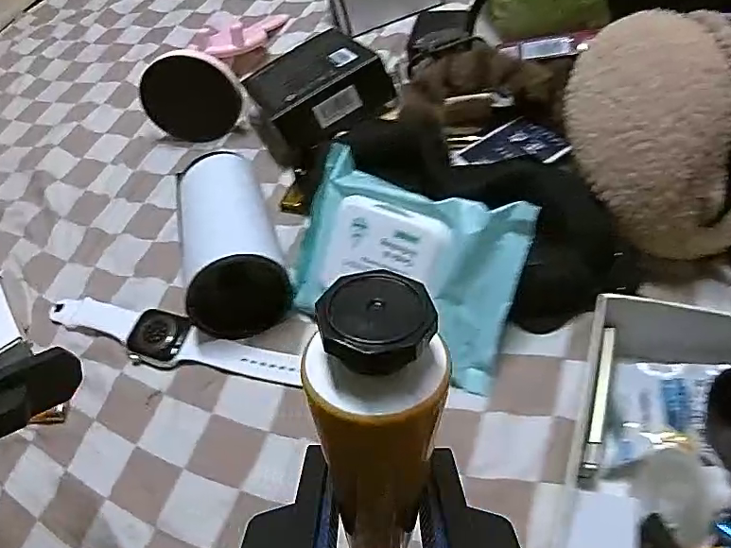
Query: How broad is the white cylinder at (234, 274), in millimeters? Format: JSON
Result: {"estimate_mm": 60}
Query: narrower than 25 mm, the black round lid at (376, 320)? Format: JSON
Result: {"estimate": true}
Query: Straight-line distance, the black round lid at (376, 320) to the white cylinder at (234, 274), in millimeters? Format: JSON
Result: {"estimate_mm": 299}
